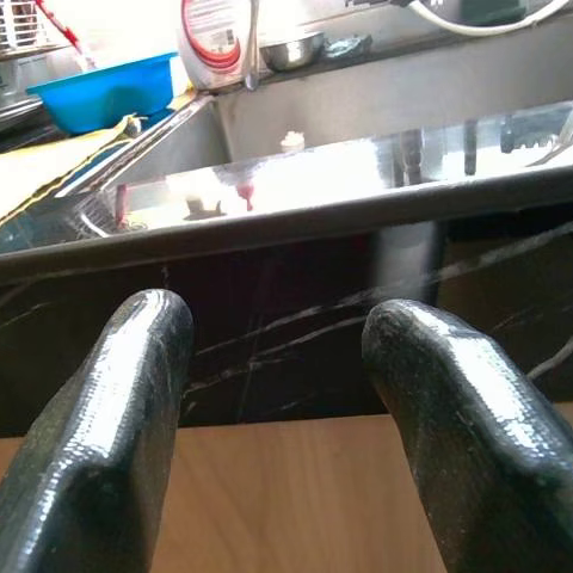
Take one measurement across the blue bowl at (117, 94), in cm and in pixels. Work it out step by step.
True size: about 13.4 cm
Edges: (49, 110), (170, 83)
Apparent size = sqrt((170 - 49)^2 + (110 - 83)^2) = 124 px
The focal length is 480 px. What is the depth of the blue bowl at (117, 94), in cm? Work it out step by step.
Distance = focal length * true size / apparent size = 480 * 13.4 / 124 = 51.9 cm
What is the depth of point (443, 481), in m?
0.072
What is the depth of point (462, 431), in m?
0.064
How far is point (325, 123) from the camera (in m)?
0.648
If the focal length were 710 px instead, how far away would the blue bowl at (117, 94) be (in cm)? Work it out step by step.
Distance = focal length * true size / apparent size = 710 * 13.4 / 124 = 76.7 cm
